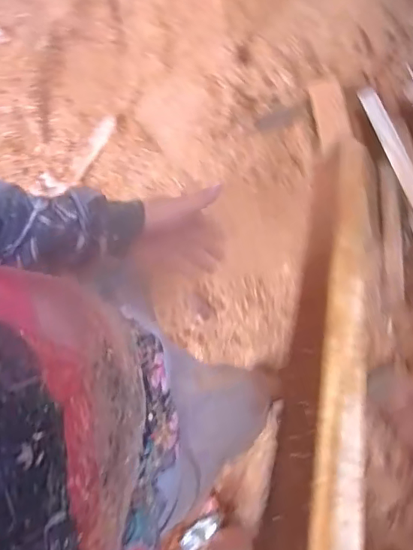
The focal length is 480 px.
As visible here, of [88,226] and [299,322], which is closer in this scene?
[88,226]

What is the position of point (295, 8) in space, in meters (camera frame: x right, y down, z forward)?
(0.248, -0.758, 1.221)

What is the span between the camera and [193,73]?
51.50 inches

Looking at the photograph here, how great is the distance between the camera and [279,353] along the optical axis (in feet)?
4.163

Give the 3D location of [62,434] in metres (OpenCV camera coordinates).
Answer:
(-0.069, 0.075, 0.293)

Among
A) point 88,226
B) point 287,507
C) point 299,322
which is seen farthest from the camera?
point 299,322

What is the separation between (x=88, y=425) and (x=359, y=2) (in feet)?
4.172

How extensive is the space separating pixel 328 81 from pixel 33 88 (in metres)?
0.822

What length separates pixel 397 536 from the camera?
1278 millimetres

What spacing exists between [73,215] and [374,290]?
942 mm

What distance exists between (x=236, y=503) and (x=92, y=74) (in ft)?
3.852

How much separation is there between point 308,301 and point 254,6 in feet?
2.779

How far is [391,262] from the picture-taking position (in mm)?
1232

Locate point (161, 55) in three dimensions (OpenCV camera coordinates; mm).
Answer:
(-133, -642, 1335)

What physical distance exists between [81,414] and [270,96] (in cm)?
110.9

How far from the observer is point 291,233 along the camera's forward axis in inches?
50.34

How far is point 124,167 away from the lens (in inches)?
52.67

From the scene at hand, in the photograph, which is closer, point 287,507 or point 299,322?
point 287,507

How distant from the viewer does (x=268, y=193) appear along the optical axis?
4.218 ft

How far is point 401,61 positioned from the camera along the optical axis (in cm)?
116.7

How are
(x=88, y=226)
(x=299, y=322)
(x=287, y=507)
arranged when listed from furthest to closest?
1. (x=299, y=322)
2. (x=88, y=226)
3. (x=287, y=507)

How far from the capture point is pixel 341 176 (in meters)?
1.211
